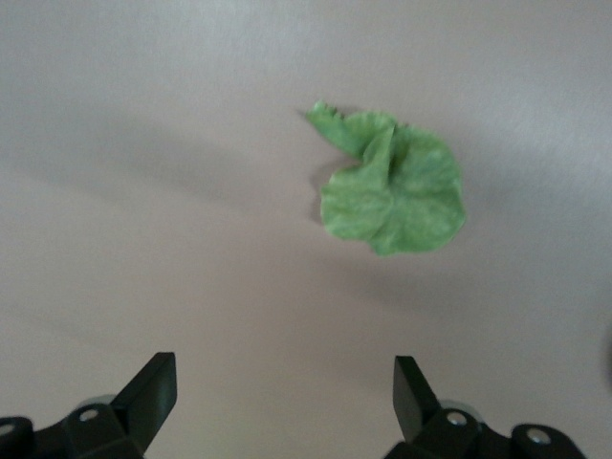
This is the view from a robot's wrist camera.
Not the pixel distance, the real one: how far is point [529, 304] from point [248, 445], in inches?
13.3 inches
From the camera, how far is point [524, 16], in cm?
It's 24.4 centimeters away.
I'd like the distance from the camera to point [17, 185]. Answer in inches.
Approximately 12.7 inches.
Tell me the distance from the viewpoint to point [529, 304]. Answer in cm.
Looks like 32.7 centimeters.
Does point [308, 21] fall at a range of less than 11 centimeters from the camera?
No
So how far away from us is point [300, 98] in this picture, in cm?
It's roughly 27.6 centimeters from the lens.
